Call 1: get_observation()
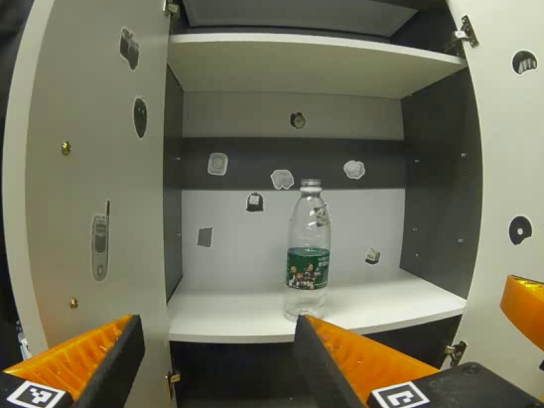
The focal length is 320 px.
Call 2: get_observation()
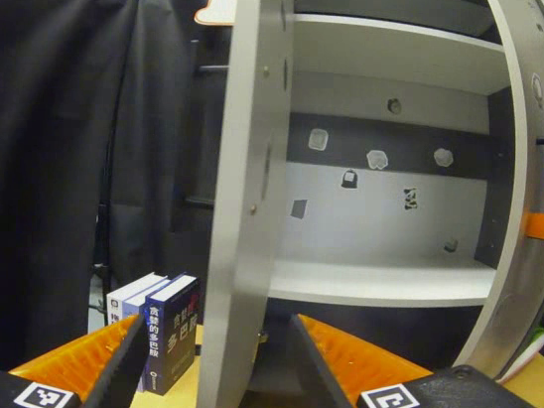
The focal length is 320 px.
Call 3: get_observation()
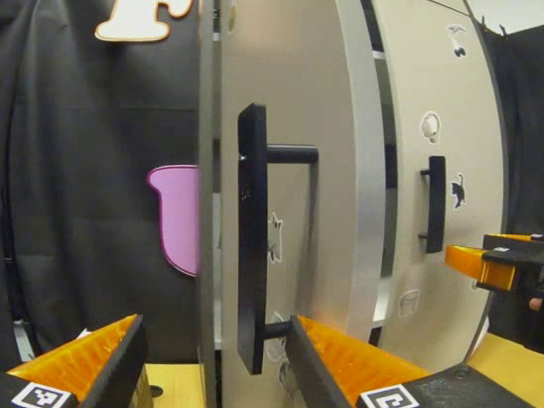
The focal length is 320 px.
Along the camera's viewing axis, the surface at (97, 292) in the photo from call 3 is 0.619 m out.
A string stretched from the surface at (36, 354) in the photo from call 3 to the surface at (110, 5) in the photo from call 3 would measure 0.979 m.
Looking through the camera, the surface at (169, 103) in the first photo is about 0.458 m away.
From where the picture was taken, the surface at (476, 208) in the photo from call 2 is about 0.636 m away.
